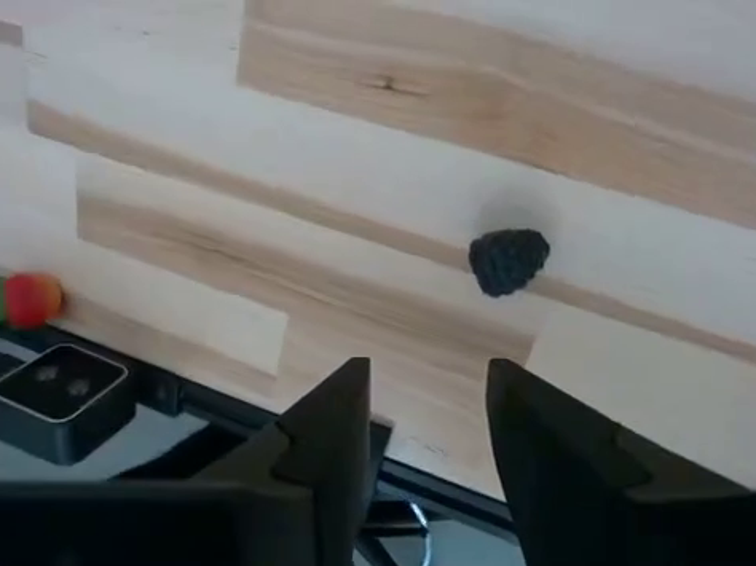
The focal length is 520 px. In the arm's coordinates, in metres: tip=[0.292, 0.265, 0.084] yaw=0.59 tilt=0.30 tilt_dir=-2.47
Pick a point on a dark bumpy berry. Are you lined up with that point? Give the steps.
Dark bumpy berry: pixel (507, 263)
Where the gripper would land: (478, 264)
Gap right in the picture: about 0.010 m
Gap up in the picture: about 0.002 m
Picture right, in the arm's axes = (cos(yaw), sin(yaw)) = (cos(0.59), sin(0.59)) = (0.831, 0.556)
Picture up, in the arm's axes = (-sin(yaw), cos(yaw)) = (-0.556, 0.831)
Move = gap right * picture right + gap up * picture up = 0.010 * (0.831, 0.556) + 0.002 * (-0.556, 0.831) = (0.007, 0.007) m
Goal = tip + move = (0.292, 0.265) + (0.007, 0.007) = (0.299, 0.272) m
Length of the move = sqrt(0.007^2 + 0.007^2) = 0.010 m
Lined up (within 0.02 m)? 0.010 < 0.02, so yes
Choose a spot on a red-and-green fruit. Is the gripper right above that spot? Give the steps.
Red-and-green fruit: pixel (21, 298)
Where the gripper would land: (478, 264)
Gap right in the picture: about -0.214 m
Gap up in the picture: about -0.040 m
Picture right, in the arm's axes = (cos(yaw), sin(yaw)) = (cos(0.59), sin(0.59)) = (0.831, 0.556)
Picture up, in the arm's axes = (-sin(yaw), cos(yaw)) = (-0.556, 0.831)
Move = gap right * picture right + gap up * picture up = -0.214 * (0.831, 0.556) + (-0.040) * (-0.556, 0.831) = (-0.156, -0.152) m
Goal = tip + move = (0.292, 0.265) + (-0.156, -0.152) = (0.136, 0.113) m
Length of the move = sqrt((-0.156)^2 + (-0.152)^2) = 0.218 m
Lined up (within 0.02 m)? 0.218 >= 0.02, so no
